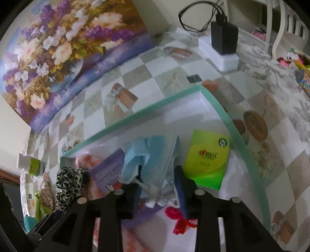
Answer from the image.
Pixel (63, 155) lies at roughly 19.6 cm from the camera.
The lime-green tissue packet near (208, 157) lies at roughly 12.4 cm from the camera.
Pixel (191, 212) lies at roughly 6.0 cm from the camera.
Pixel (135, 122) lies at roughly 19.3 cm from the camera.
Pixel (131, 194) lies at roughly 7.9 cm from the camera.
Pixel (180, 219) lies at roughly 10.8 cm from the camera.
